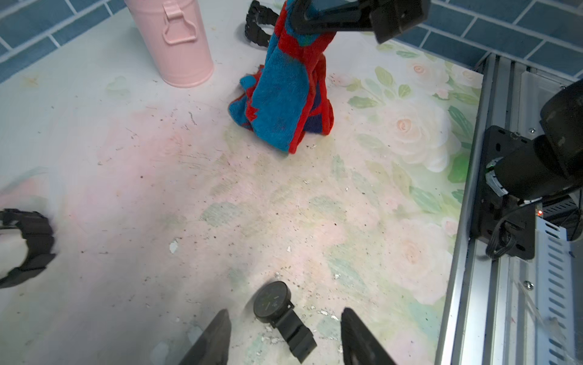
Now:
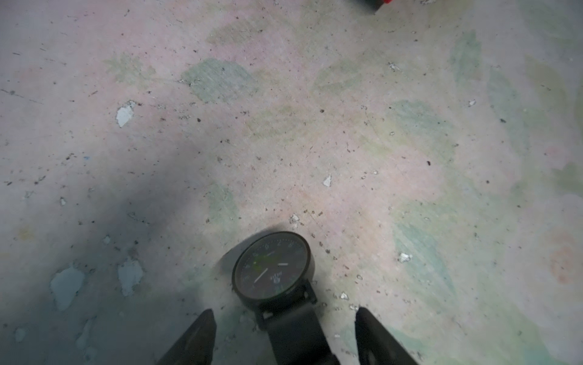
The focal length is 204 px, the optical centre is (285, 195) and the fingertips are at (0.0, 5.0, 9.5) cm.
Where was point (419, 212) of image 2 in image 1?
[337, 250]
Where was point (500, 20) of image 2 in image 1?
[348, 147]
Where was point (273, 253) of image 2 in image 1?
[270, 294]
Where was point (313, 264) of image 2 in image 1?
[290, 292]
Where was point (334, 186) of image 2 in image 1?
[293, 250]
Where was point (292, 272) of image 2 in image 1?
[281, 298]
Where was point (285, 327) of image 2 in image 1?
[283, 322]
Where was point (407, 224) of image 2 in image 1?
[333, 258]
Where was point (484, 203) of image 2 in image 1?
[366, 236]
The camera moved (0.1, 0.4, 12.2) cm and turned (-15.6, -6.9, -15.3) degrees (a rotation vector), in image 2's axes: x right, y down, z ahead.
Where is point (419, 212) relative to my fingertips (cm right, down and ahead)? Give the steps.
In image 1: (337, 250)
Lens distortion: small
With the camera's turn undone = (337, 250) rotated by (15.6, 6.9, 15.3) degrees = (352, 209)
Disparity in x = 352 - 419 = -67 px
Pixels from centre = 352 - 285 = 67 px
Depth = (focal length * move right - pixels from centre * move ahead) / disparity = (204 * 0.1 - 67 * 12.2) / (-67) = (20.4 - 817.4) / (-67) = -797 / (-67) = 11.9 cm
Right of the camera = (x - centre x) * depth / focal length = (419 - 285) * 11.9 / 204 = 7.8 cm
Down from the camera = (y - centre y) * depth / focal length = (212 - 195) * 11.9 / 204 = 1.0 cm
Offset = (right, down, depth) - fingertips = (7.8, 1.0, 11.9) - (0.0, 5.0, 9.5) = (7.8, -4.0, 2.4) cm
Between the fingers? no
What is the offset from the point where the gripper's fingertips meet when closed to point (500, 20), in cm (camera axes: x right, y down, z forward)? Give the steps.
In image 1: (348, 147)
Lens distortion: small
With the camera's turn undone = (348, 147) rotated by (15.6, 6.9, 15.3) degrees = (404, 105)
Disparity in x = 404 - 500 = -96 px
Pixels from centre = 404 - 285 = 119 px
Depth = (focal length * move right - pixels from centre * move ahead) / disparity = (204 * 0.1 - 119 * 12.2) / (-96) = (20.4 - 1451.8) / (-96) = -1431.4 / (-96) = 14.9 cm
Right of the camera: about 15.7 cm
Down from the camera: about -11.9 cm
Offset = (right, down, depth) - fingertips = (15.7, -11.9, 14.9) - (0.0, 5.0, 9.5) = (15.7, -16.9, 5.4) cm
Between the fingers? no
